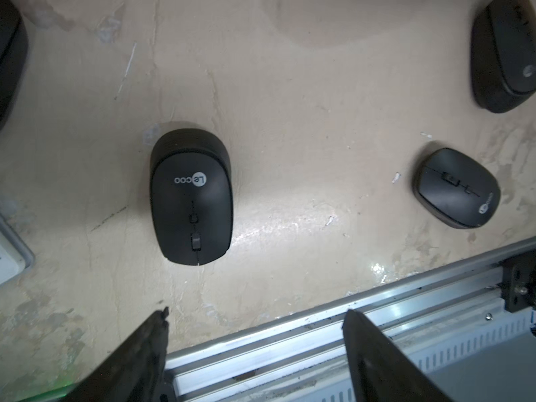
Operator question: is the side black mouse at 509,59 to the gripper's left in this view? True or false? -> False.
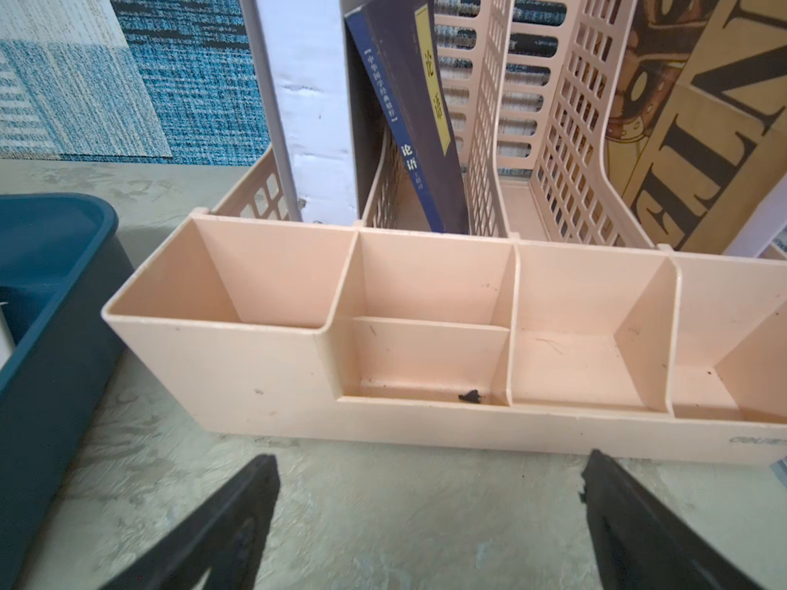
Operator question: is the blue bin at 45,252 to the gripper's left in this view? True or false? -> True.
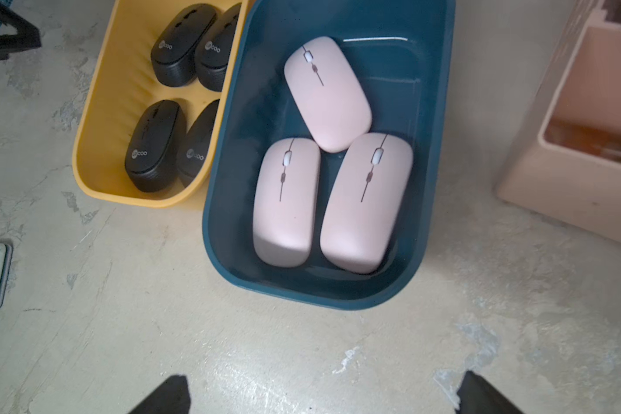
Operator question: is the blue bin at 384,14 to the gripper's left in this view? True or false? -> False.
